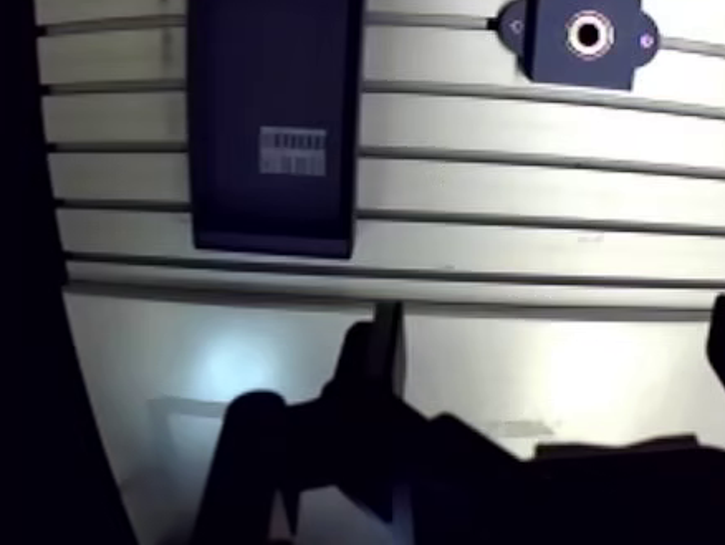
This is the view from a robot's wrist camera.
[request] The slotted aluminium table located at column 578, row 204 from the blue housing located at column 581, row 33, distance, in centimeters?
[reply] 13.5
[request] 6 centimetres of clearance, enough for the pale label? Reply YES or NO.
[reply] YES
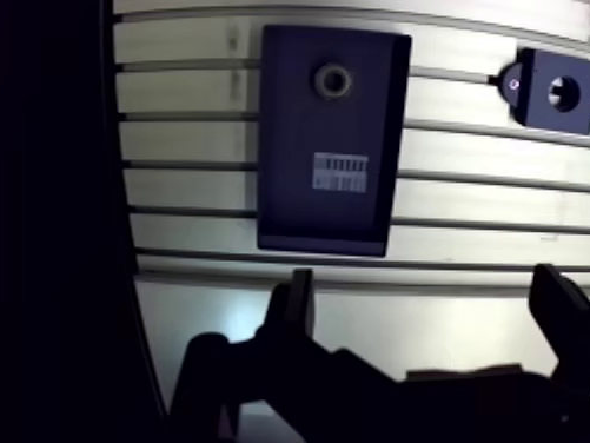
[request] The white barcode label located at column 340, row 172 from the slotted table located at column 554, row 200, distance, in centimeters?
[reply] 23.0
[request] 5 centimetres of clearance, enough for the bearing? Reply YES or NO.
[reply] YES
